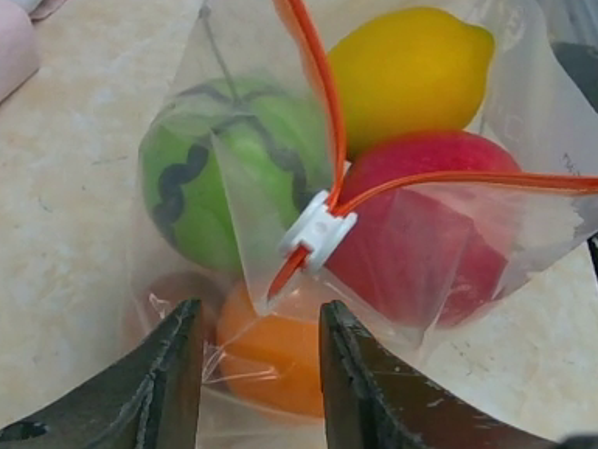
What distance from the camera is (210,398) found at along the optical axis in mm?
310

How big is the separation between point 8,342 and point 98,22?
299mm

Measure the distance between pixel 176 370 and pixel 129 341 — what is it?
0.23 m

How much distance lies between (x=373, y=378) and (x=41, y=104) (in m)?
0.40

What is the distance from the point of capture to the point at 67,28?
488mm

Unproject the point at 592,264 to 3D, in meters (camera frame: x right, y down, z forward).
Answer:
(0.193, 0.027, 0.411)

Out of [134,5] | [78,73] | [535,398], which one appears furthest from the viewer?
[134,5]

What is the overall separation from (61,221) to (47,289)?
1.97 inches

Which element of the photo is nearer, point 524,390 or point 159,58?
point 524,390

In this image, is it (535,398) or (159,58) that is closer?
(535,398)

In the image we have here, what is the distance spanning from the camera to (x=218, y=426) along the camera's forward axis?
30.3cm

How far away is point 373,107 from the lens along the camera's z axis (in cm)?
24.4

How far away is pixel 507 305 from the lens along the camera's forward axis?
0.38m

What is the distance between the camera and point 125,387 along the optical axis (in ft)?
0.30

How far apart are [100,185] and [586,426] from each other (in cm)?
32.2

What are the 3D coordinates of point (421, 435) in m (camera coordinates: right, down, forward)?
(0.014, 0.025, 0.072)

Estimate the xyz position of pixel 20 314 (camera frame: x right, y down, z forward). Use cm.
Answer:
(-15.4, 5.0, 32.4)

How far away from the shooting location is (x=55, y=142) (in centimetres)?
40.8

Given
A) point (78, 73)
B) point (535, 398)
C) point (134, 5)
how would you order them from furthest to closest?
point (134, 5) > point (78, 73) > point (535, 398)

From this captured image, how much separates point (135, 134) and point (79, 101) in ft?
0.18

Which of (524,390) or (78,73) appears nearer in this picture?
(524,390)

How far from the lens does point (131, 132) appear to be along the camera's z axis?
0.42 meters

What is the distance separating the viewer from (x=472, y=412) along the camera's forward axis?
85mm
